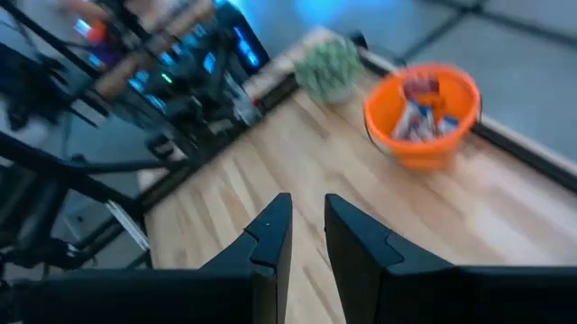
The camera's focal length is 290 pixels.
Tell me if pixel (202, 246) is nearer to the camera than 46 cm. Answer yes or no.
No.
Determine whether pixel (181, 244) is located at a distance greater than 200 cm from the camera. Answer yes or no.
No.
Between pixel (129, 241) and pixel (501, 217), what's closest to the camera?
That would be pixel (501, 217).
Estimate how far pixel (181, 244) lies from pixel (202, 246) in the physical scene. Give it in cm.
Just about 6.8 cm.
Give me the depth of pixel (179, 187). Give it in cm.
I'd estimate 83.5 cm.
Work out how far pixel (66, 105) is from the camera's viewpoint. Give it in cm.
Close to 167.5 cm.
